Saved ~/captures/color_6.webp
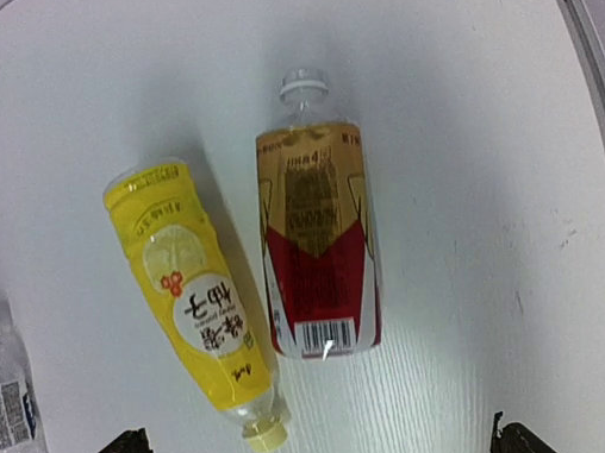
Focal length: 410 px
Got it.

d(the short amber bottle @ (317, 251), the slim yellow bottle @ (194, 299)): 9 cm
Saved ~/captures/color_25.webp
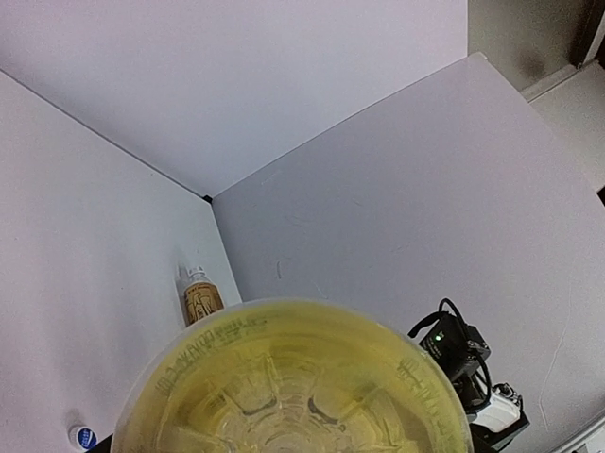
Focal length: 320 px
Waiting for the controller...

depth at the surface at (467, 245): 69 cm
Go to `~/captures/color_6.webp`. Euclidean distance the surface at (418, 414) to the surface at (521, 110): 24 cm
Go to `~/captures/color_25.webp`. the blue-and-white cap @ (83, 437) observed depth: 23 cm
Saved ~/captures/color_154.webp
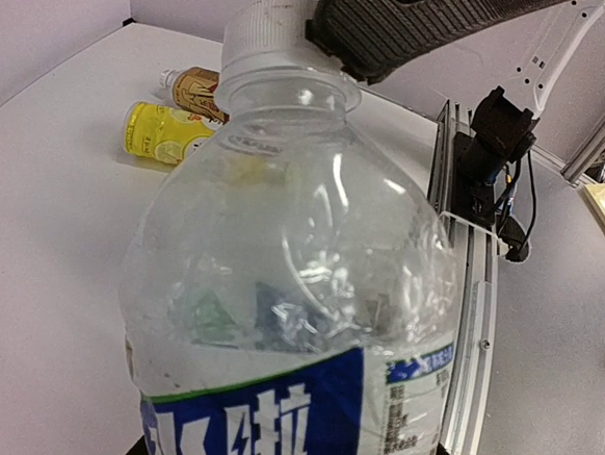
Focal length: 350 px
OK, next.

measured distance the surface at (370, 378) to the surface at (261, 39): 6 cm
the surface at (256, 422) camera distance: 4 cm
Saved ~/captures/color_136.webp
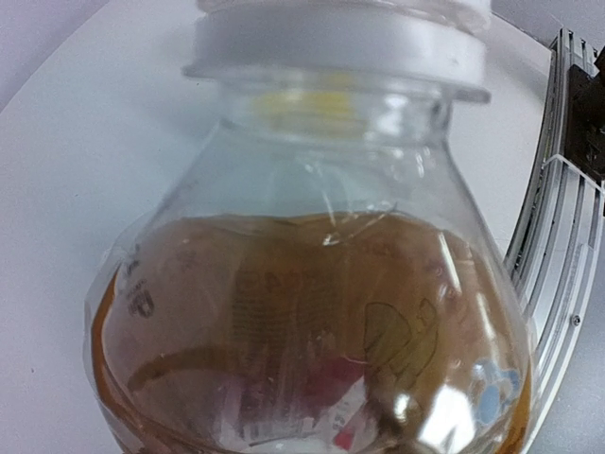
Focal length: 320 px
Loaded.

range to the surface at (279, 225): 27 cm
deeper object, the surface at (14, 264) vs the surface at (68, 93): the surface at (68, 93)
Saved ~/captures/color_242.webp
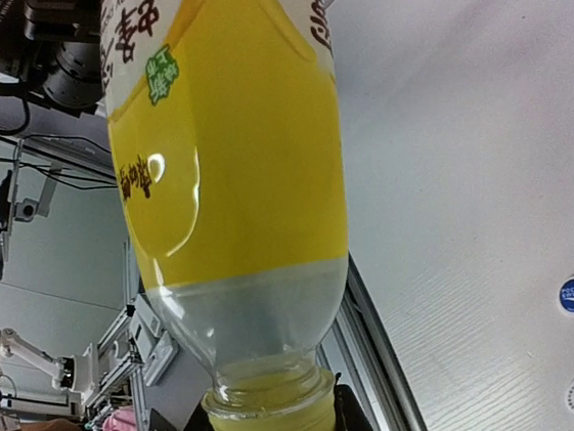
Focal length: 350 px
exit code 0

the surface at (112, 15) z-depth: 6 cm
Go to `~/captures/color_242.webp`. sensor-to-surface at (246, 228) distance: 6 cm
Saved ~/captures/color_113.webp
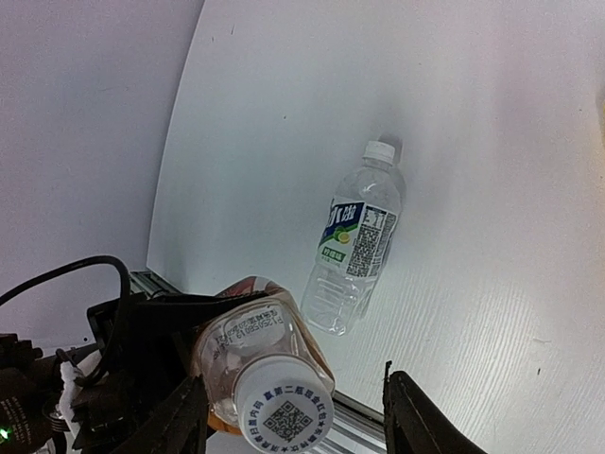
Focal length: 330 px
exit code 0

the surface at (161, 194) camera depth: 65 cm
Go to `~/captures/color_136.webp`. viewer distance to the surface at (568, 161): 28 cm
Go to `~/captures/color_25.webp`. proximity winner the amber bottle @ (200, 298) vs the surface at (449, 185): the amber bottle @ (200, 298)
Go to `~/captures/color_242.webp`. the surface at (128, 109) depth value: 6 cm
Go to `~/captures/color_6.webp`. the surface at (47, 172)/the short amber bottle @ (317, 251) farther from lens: the surface at (47, 172)
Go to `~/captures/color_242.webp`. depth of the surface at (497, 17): 31 cm
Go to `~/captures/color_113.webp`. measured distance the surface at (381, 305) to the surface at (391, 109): 22 cm
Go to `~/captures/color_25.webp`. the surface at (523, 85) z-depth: 128 cm
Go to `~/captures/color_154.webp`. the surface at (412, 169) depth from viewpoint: 51 cm
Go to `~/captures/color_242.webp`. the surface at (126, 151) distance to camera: 6 cm
